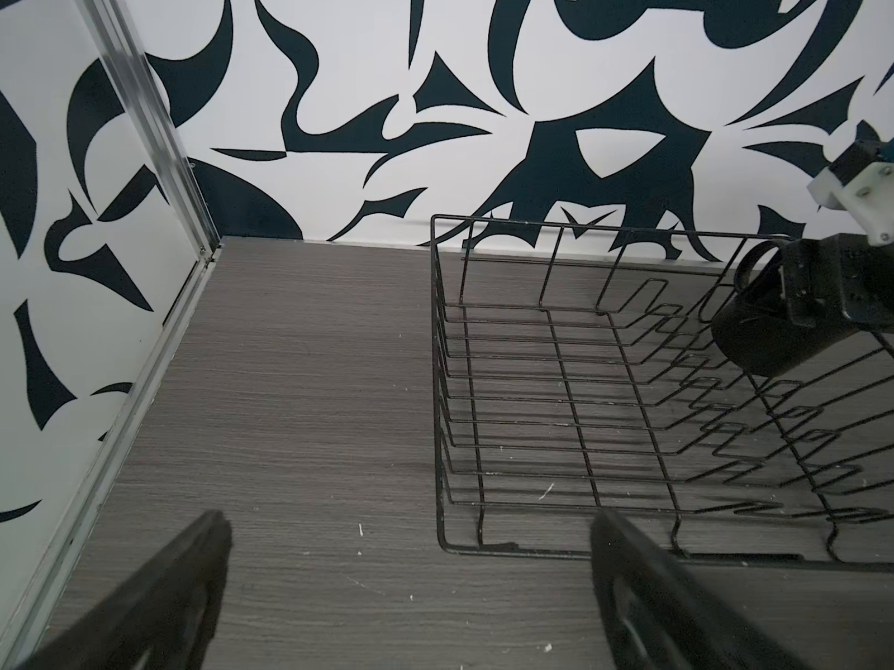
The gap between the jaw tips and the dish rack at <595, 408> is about 40.3 centimetres.
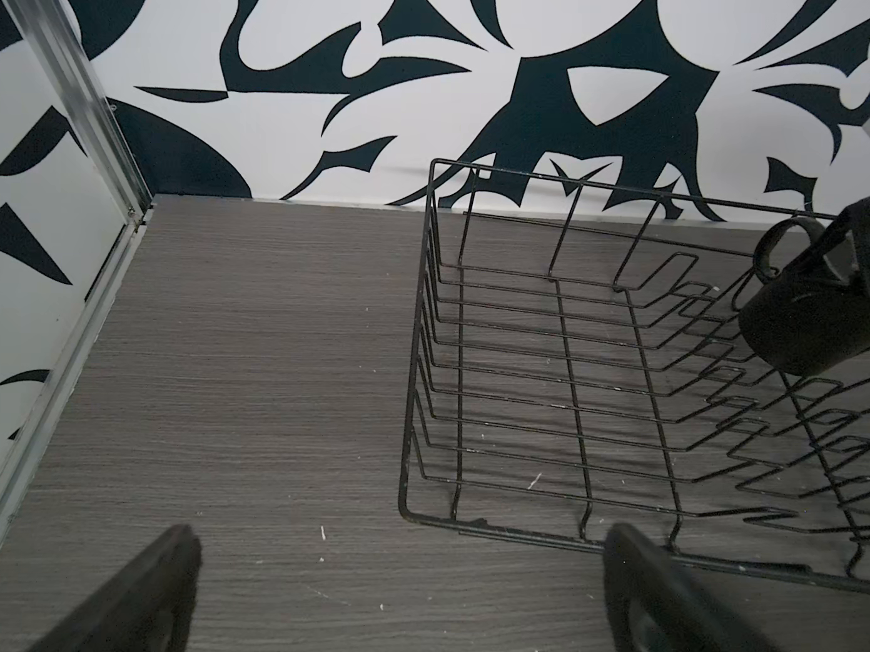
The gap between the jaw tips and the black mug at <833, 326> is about 37.2 centimetres.
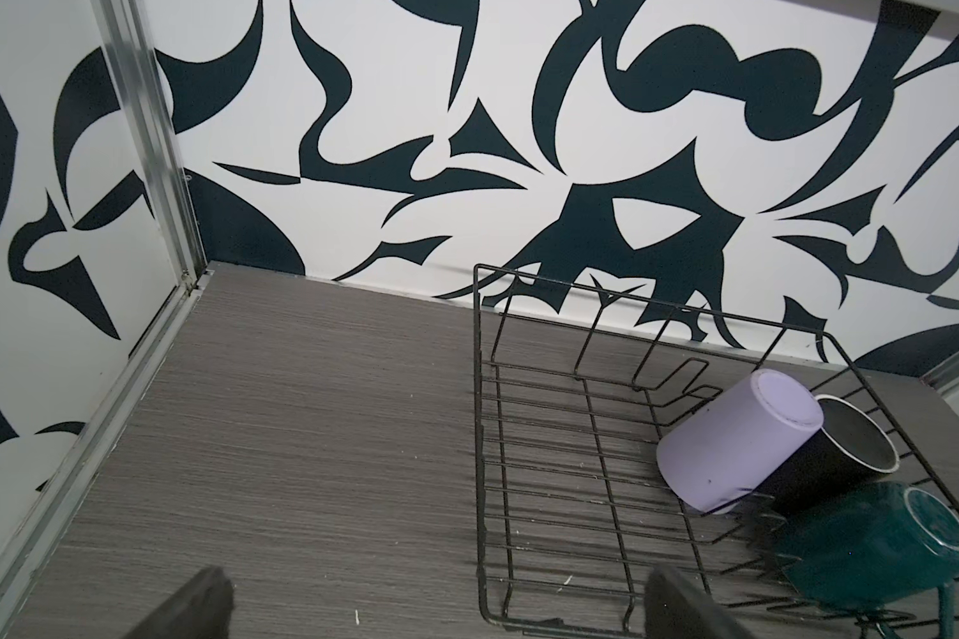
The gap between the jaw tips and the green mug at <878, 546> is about 44.1 centimetres.
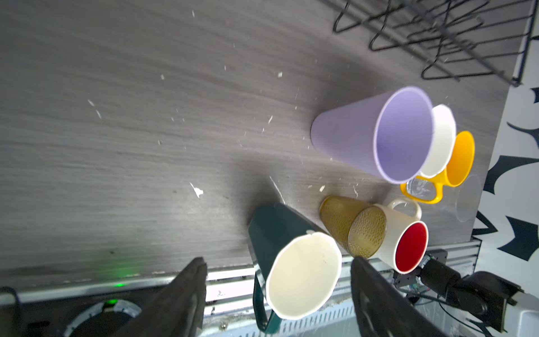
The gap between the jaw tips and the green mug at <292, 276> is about 13.0 centimetres.
